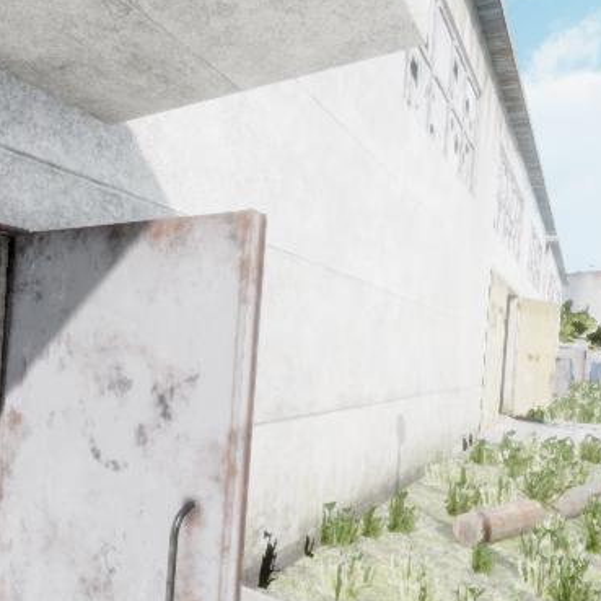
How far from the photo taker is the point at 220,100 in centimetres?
336

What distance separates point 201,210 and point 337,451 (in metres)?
3.03

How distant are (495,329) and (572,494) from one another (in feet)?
24.6

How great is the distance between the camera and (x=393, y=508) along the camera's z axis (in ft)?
17.8

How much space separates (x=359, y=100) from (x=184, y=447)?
4.63 meters

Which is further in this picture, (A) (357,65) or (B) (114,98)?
(A) (357,65)

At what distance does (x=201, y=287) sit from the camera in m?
1.59

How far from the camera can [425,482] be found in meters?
7.69

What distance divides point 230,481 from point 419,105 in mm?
14189

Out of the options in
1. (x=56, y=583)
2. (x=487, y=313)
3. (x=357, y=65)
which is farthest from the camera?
(x=487, y=313)

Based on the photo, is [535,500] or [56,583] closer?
[56,583]

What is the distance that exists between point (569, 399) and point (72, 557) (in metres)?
26.0

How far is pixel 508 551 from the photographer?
5.30 meters

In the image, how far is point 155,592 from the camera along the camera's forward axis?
1547 mm

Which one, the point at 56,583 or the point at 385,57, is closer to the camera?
the point at 56,583

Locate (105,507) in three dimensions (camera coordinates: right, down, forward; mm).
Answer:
(-682, 722, 1682)

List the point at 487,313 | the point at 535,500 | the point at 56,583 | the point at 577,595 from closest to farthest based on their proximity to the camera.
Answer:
the point at 56,583 < the point at 577,595 < the point at 535,500 < the point at 487,313

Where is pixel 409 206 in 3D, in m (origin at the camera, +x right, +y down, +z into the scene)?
(1.33, -1.17, 7.05)

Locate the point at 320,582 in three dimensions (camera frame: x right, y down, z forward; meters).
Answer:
(0.14, 2.28, 4.07)

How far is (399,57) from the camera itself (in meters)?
12.0

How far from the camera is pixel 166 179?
2912 mm

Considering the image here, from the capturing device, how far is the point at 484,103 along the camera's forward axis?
1128 cm

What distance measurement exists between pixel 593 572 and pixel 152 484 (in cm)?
501
